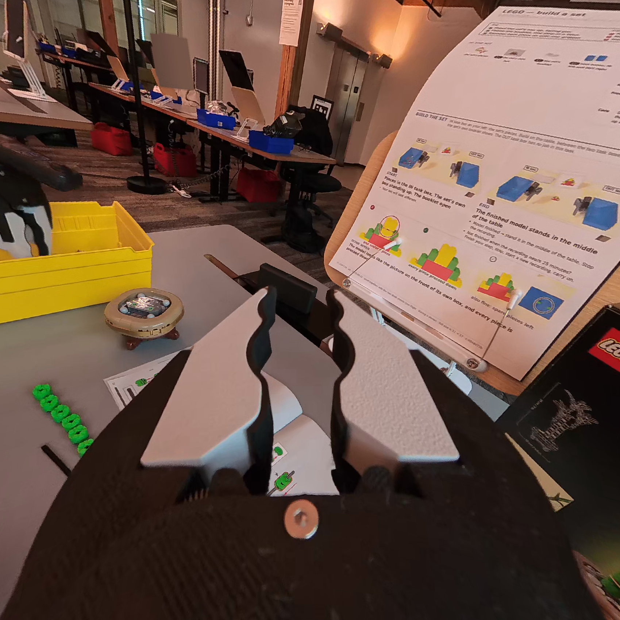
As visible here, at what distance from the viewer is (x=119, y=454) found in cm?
6.3

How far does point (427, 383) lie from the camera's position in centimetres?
8.2

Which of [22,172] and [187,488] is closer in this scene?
[187,488]

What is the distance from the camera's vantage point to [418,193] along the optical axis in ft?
1.28

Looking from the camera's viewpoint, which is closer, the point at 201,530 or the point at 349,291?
the point at 201,530

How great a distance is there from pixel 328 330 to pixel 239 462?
0.50 meters

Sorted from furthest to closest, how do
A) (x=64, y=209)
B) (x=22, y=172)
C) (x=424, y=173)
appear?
1. (x=64, y=209)
2. (x=22, y=172)
3. (x=424, y=173)

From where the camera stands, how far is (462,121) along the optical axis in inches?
14.30

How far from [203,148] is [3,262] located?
4442 mm

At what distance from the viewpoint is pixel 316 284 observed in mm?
707

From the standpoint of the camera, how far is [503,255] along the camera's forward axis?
1.095 feet

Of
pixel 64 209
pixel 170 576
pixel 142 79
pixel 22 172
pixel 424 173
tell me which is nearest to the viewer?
pixel 170 576

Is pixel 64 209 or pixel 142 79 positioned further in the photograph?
pixel 142 79

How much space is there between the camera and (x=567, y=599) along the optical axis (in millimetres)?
44

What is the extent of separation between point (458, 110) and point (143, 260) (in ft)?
1.65

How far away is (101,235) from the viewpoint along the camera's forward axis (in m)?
0.60

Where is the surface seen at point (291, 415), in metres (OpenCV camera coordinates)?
(-0.024, 0.138, 0.381)

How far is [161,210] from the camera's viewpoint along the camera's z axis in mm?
2719

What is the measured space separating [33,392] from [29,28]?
6.350 feet

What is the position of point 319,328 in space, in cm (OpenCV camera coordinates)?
(1.9, 3.6, 56.1)

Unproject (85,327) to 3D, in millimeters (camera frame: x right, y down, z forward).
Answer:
(-340, 26, 441)

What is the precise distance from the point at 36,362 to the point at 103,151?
185.52 inches

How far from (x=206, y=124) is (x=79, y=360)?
9.468ft
